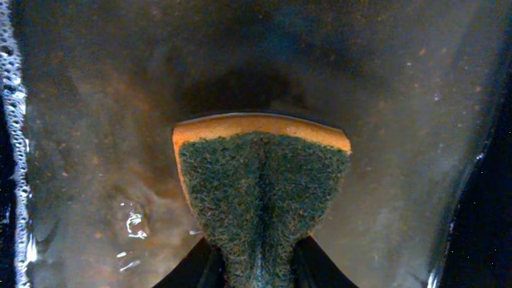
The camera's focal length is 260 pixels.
Robot, how far are your fingertips from the green-and-orange sponge near (264,192)?
1: 7.1 centimetres 2: 4.2 centimetres 3: 2.5 centimetres 4: 1.5 centimetres
Answer: 3
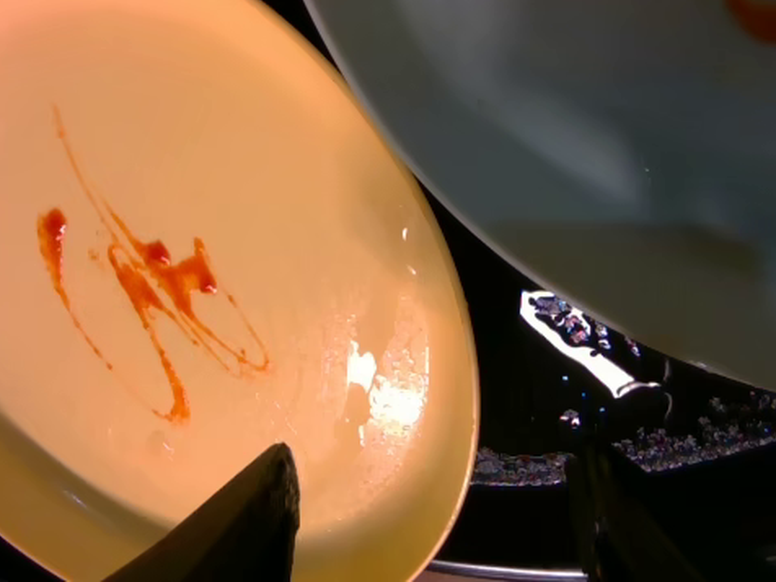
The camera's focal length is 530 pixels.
Robot, how far are your fingertips from the mint plate near (687,189)?
1: 7.0 centimetres 2: 14.0 centimetres
Answer: 1
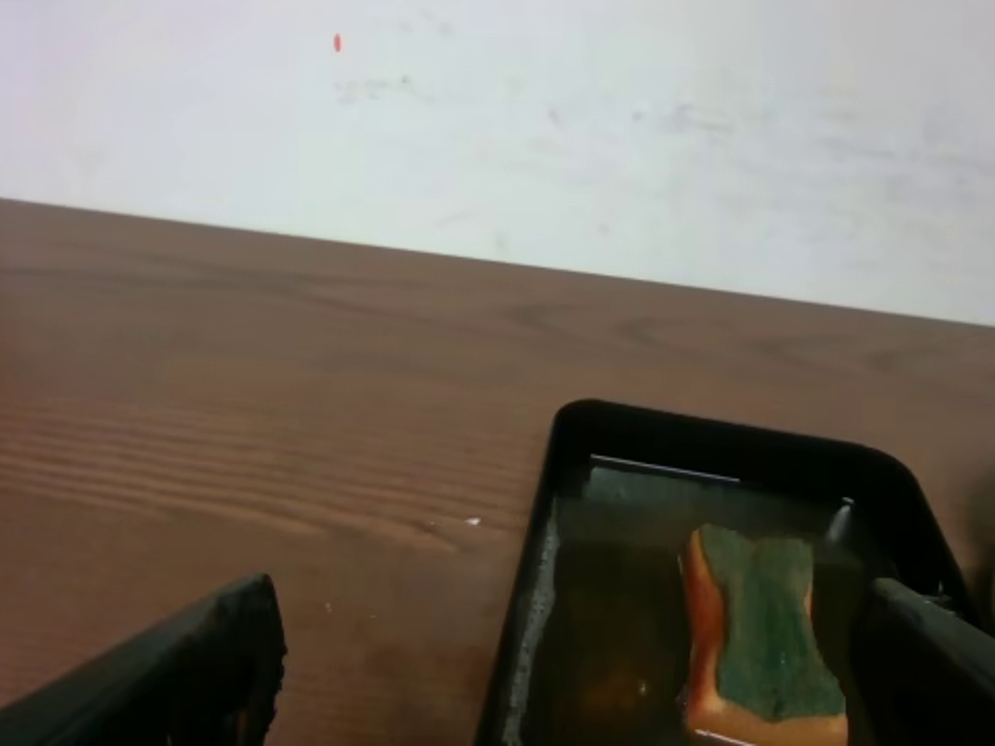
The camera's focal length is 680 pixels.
Robot, how far are your fingertips from the rectangular tray near (533,560)?
1: 22.2 centimetres 2: 101.8 centimetres 3: 47.6 centimetres
Answer: 1
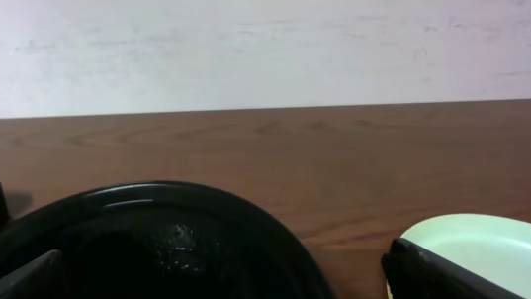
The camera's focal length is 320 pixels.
Robot, how far are your fingertips from the plates near (226,298)?
1: 33.7 centimetres 2: 21.0 centimetres
Answer: 2
